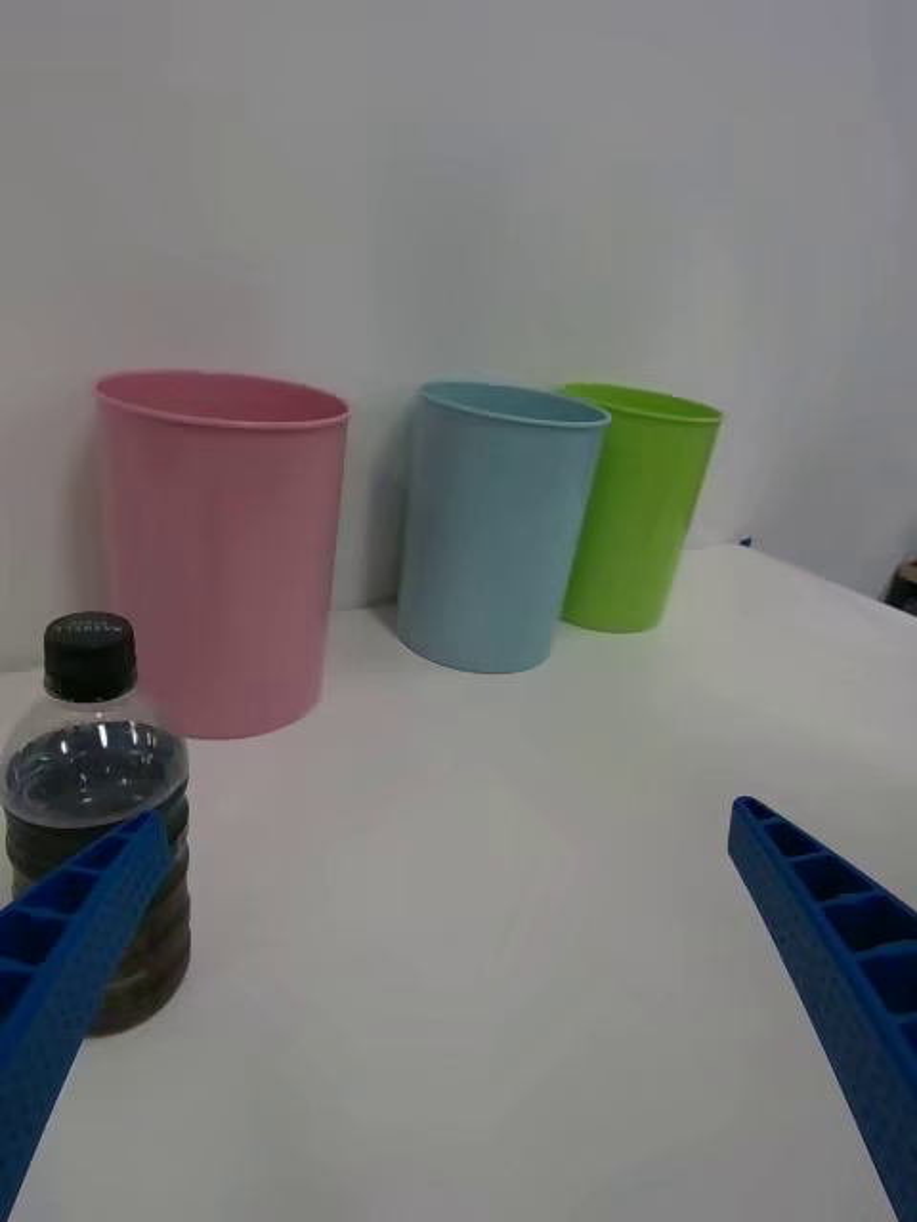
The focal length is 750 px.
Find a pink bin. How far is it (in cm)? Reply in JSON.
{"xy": [220, 527], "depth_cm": 45.1}
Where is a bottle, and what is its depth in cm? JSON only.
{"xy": [94, 749], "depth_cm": 27.7}
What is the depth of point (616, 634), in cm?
77.3
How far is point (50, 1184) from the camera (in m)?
0.267
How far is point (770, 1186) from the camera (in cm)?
29.3
